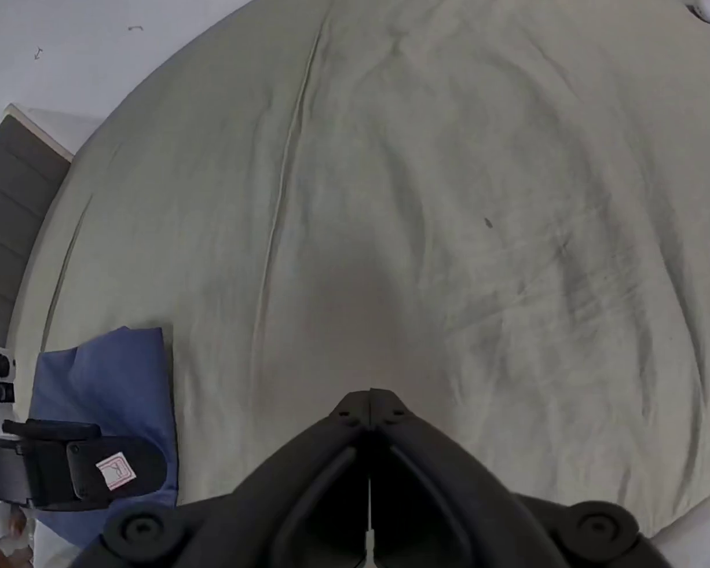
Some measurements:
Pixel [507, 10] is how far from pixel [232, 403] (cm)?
41.5 cm
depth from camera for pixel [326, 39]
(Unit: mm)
324 mm
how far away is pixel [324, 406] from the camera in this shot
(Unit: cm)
15.8 cm
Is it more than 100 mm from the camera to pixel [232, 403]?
yes
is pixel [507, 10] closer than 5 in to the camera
no
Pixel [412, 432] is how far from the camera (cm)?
7.9 cm
